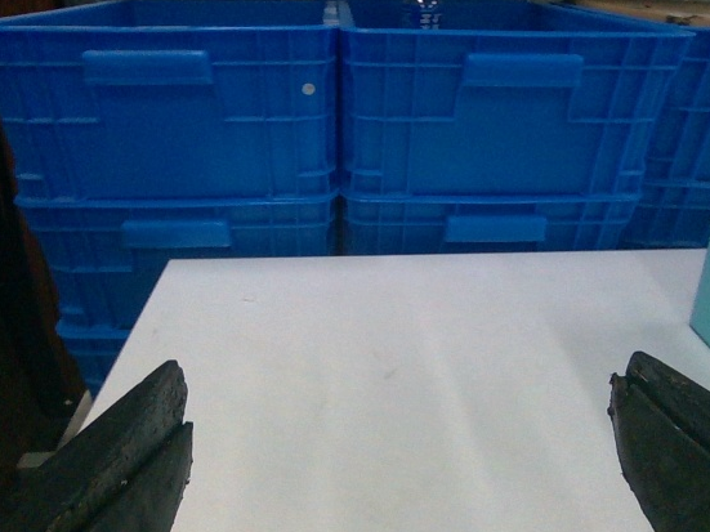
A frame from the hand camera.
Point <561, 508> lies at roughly 289 millimetres from the camera.
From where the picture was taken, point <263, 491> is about 298 millimetres away.
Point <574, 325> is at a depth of 432 millimetres.
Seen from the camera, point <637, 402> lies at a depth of 92 millimetres.
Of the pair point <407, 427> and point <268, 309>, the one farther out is point <268, 309>.
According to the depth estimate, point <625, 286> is 479 millimetres from the camera.
